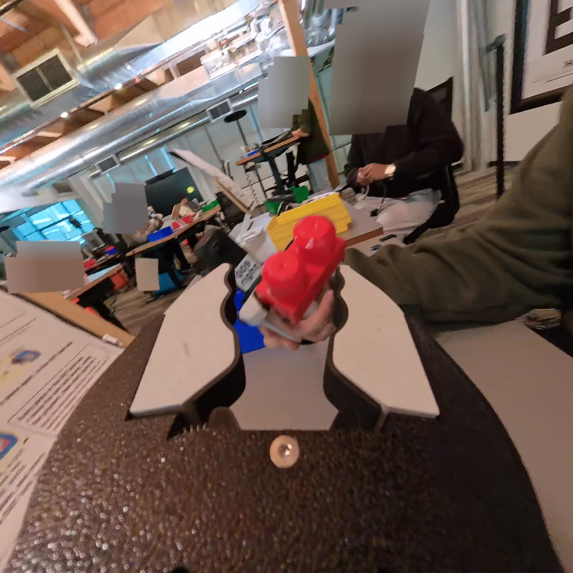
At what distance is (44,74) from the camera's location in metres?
2.71

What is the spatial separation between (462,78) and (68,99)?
189.30 inches

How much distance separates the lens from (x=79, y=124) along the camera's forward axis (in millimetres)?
4907

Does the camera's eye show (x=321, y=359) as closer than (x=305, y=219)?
No

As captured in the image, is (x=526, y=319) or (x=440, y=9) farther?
(x=440, y=9)

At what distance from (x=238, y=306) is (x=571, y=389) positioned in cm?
51.1

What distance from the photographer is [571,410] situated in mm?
228

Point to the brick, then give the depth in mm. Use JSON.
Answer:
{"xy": [300, 269], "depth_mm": 138}

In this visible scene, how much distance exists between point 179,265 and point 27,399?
435.9cm

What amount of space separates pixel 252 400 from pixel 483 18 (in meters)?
4.26

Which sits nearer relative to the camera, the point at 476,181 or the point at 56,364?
the point at 56,364

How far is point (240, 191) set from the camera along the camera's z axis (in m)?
1.34

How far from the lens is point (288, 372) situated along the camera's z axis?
0.40 metres

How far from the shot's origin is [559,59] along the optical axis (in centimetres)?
47.0

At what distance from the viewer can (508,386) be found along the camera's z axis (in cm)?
26.4

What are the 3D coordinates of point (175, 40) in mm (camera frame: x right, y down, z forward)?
(-1281, -2836, 2771)

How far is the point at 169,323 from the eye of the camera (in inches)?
3.37

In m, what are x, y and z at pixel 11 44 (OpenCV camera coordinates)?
(-3.478, -3.062, 3.044)
